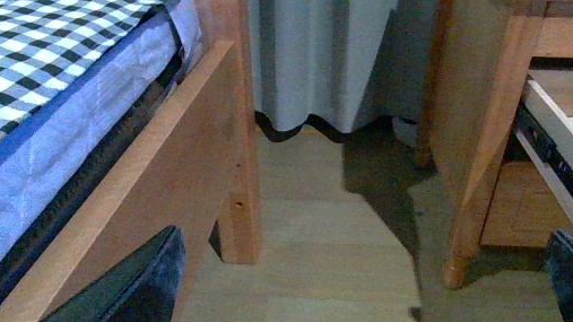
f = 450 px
Query: How far the fingers are from the checked sheet at (52, 22)? No need to be exact.
Result: My estimate: 30 centimeters.
